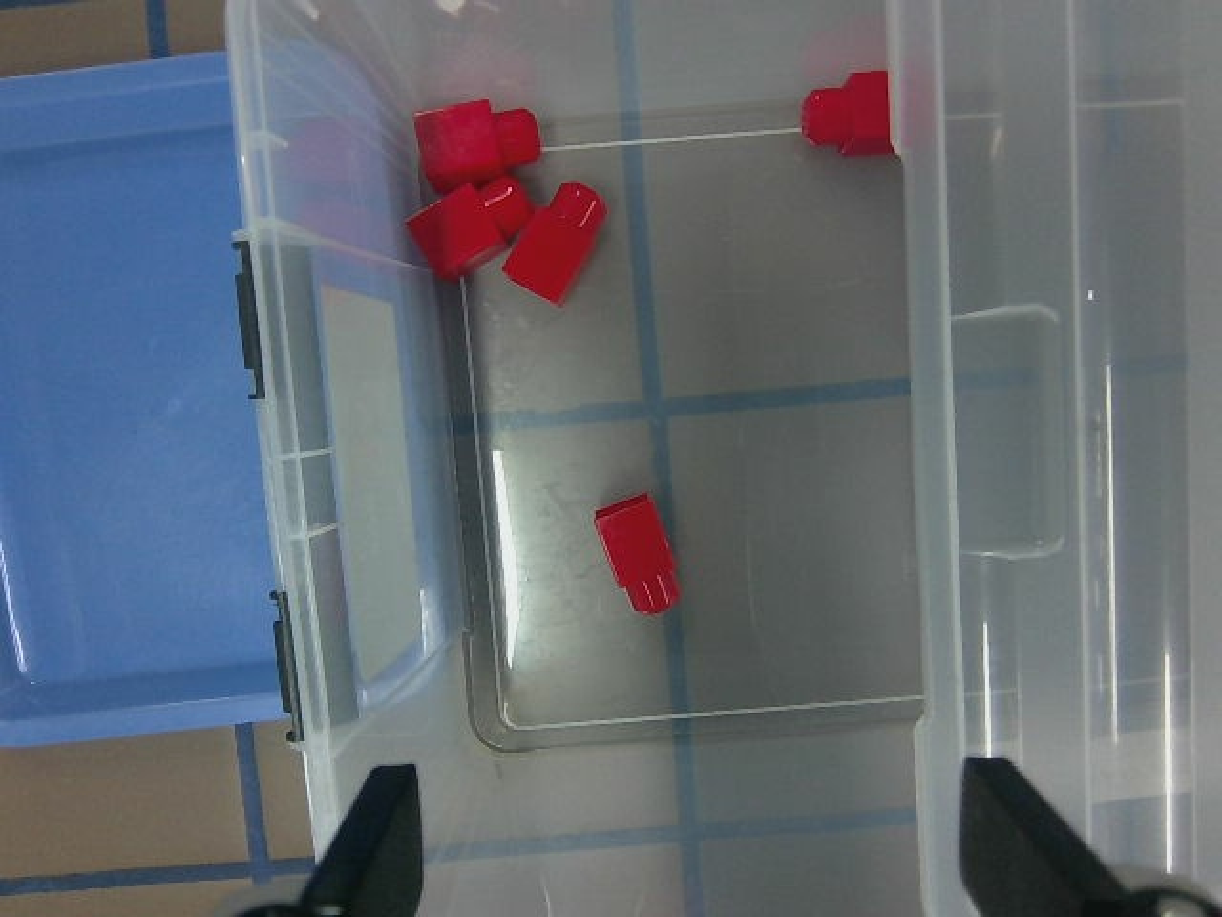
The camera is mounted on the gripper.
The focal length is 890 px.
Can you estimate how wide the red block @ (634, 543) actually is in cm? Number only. 3.1
